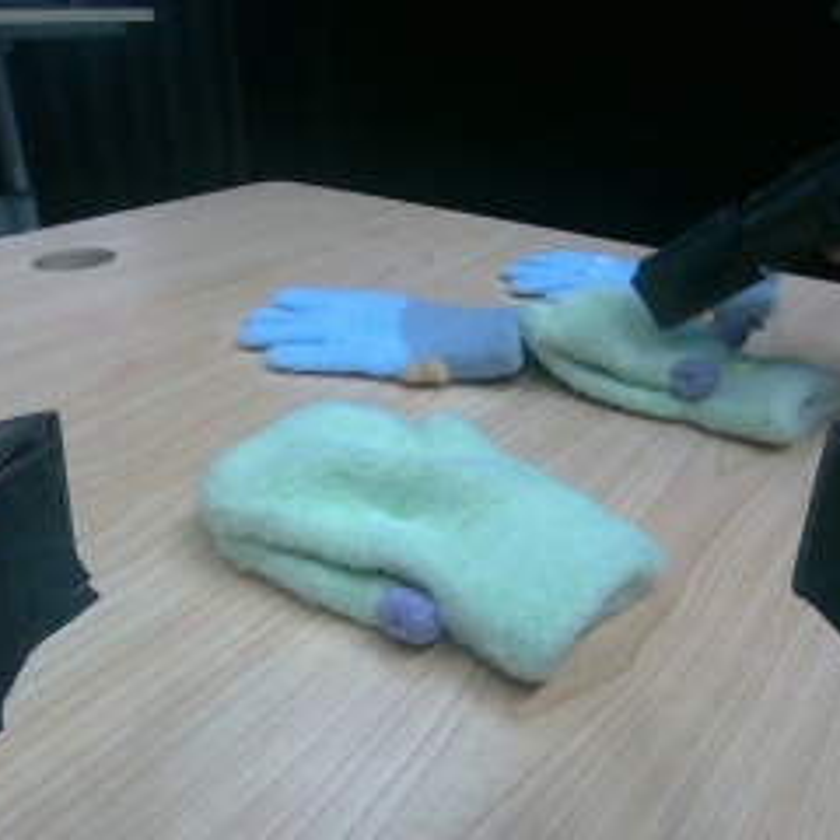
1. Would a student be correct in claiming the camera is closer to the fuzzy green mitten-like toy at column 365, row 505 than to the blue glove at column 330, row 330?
yes
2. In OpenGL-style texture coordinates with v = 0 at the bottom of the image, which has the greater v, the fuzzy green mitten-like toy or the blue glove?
the blue glove
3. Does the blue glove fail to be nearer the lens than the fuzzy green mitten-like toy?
yes
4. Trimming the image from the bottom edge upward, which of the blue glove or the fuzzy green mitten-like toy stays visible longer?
the blue glove
